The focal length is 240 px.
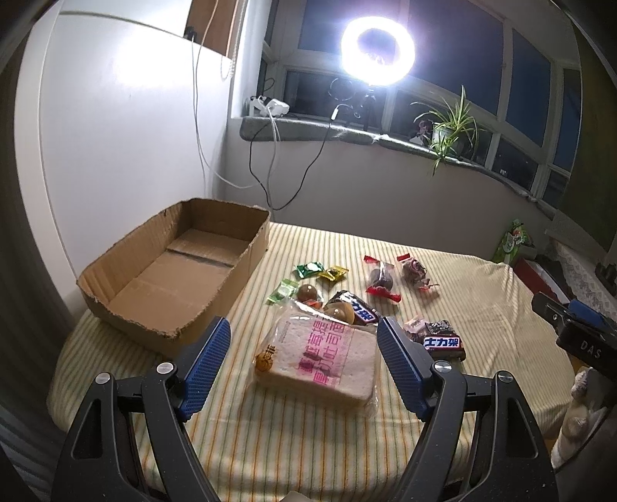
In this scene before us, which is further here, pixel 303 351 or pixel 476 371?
pixel 476 371

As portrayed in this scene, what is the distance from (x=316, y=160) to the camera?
27.56 inches

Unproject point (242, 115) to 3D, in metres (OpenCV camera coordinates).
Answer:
(-0.227, -0.518, 0.742)

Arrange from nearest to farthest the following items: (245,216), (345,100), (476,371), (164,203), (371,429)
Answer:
1. (371,429)
2. (476,371)
3. (245,216)
4. (164,203)
5. (345,100)

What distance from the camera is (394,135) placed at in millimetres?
1260

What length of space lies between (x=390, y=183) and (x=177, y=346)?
752mm

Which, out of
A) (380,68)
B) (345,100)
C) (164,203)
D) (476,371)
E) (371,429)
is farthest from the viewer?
(345,100)

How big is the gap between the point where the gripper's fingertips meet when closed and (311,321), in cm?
8.9

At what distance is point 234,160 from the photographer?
0.707 m

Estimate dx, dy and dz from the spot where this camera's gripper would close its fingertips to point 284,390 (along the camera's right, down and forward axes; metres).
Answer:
(-0.019, 0.089, 0.065)

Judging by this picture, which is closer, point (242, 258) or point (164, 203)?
point (242, 258)

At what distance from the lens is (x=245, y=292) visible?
30.1 centimetres

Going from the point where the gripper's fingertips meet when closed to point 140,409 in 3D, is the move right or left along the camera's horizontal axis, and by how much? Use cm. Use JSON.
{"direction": "left", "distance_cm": 5.6}

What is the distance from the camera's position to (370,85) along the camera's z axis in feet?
2.194

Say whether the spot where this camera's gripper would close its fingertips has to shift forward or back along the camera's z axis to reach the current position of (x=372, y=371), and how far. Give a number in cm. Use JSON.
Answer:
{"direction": "forward", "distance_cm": 6.2}

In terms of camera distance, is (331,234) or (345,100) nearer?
(331,234)

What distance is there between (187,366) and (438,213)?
90.1cm

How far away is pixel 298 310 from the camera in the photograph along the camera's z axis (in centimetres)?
22.5

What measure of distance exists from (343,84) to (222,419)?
1615mm

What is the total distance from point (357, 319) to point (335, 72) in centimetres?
143.9

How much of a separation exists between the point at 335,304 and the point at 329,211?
550mm

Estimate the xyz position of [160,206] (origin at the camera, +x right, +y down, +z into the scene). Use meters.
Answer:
(-0.292, -0.103, 0.411)

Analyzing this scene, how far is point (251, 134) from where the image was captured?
0.652m

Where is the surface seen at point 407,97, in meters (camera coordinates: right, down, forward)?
(0.642, -0.988, 1.128)

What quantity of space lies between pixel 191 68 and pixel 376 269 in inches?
21.55

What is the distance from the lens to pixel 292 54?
3.367ft

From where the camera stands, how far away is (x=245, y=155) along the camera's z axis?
27.39 inches
